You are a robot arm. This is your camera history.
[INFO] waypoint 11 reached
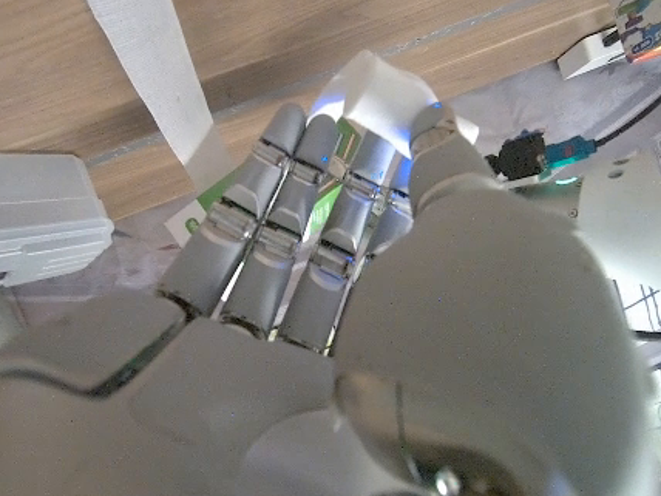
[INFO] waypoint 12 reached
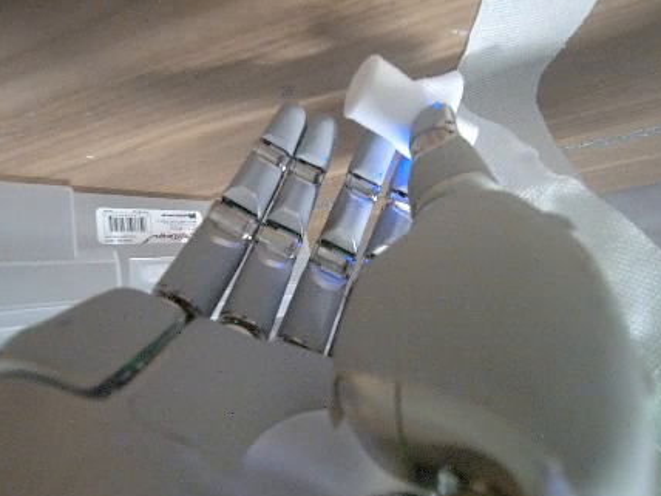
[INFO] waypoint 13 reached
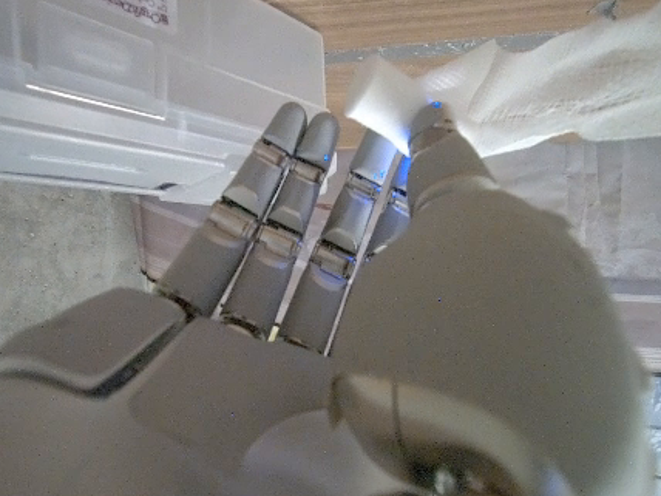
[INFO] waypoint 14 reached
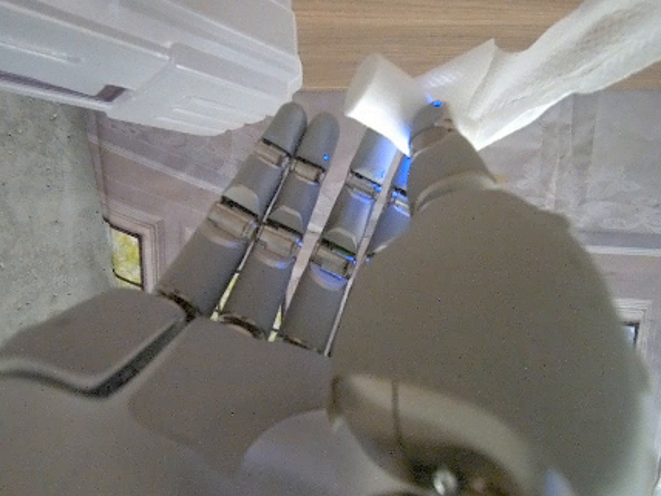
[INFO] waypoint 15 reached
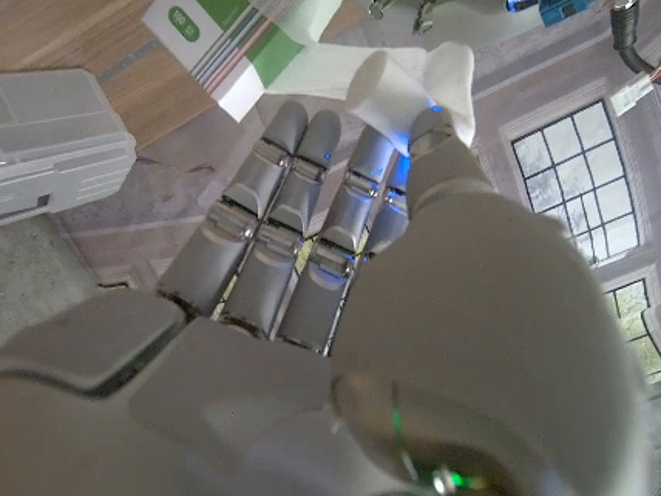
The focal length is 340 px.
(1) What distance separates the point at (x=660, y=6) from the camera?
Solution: 63.7 centimetres
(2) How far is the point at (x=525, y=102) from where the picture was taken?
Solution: 64.0 centimetres
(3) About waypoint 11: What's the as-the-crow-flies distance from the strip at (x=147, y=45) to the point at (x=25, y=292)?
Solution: 62.9 centimetres
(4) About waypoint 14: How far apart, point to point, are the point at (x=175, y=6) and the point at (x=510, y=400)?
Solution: 20.1 centimetres
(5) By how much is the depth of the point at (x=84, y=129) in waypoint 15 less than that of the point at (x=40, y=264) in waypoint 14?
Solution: 18.2 centimetres
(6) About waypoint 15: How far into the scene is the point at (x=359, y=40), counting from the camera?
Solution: 65.1 centimetres
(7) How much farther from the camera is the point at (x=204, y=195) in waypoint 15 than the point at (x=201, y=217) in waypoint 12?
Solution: 39.1 centimetres
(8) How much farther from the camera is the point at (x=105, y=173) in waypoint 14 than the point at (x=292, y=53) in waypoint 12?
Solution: 38.4 centimetres
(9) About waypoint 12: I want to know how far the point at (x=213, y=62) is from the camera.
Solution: 15.3 centimetres
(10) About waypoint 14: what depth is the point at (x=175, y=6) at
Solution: 16.7 centimetres
